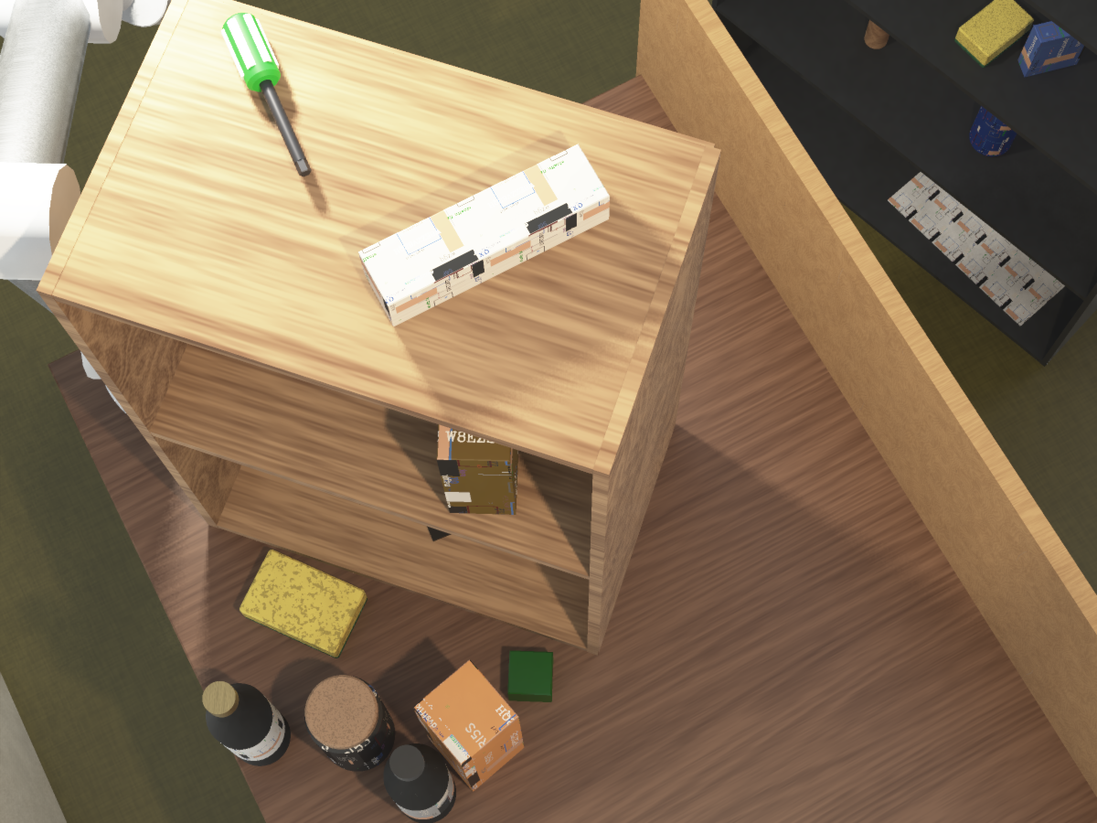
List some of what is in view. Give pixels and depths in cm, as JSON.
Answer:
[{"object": "bottle", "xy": [246, 722], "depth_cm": 166.7}, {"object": "box", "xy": [471, 725], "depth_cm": 163.5}]

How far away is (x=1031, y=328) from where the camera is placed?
284.5cm

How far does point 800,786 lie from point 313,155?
858mm

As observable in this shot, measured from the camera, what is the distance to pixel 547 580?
186.7cm

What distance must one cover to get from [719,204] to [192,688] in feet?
3.879

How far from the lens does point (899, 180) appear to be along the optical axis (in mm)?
2932

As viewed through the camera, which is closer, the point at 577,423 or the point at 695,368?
the point at 577,423

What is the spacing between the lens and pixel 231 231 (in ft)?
4.292

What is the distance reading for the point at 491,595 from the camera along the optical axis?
186.3 centimetres

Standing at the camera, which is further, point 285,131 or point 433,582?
point 433,582

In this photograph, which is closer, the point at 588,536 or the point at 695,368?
the point at 588,536

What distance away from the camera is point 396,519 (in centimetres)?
189.1

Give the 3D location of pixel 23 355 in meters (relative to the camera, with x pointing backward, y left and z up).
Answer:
(-2.864, 0.840, 0.090)

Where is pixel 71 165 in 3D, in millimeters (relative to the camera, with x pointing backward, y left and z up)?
(-2972, 791, 407)

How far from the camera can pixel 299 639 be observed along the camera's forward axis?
1843 mm

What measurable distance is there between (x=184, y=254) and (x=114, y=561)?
1.543 metres

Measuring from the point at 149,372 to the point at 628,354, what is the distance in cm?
48.5

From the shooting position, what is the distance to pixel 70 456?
280.7 centimetres
